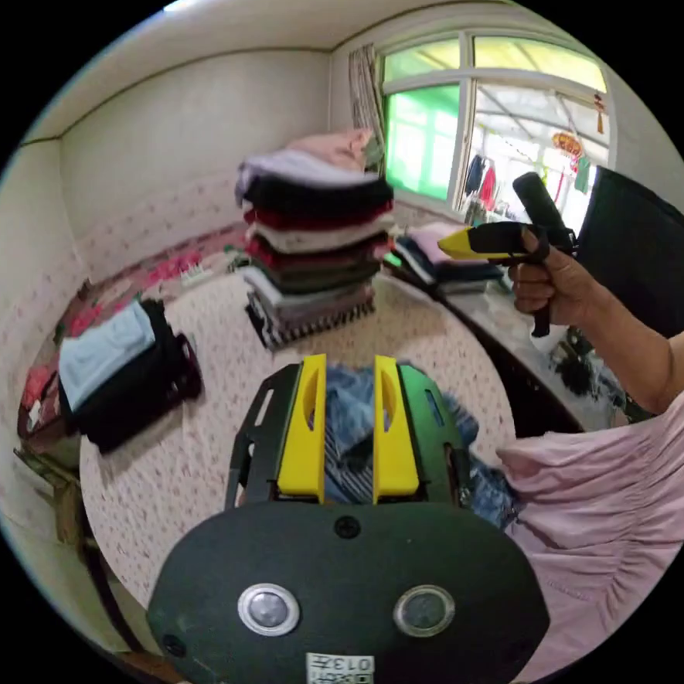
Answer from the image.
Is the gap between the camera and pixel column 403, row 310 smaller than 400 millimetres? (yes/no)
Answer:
No.
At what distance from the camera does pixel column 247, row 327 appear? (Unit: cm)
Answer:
~67.4 centimetres.
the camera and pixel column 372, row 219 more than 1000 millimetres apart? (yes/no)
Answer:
No.
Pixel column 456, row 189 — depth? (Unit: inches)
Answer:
~47.0 inches.
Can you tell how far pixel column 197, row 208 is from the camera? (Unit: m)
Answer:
~1.783 metres.
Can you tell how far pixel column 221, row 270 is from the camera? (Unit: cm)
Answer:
~117.6 centimetres.
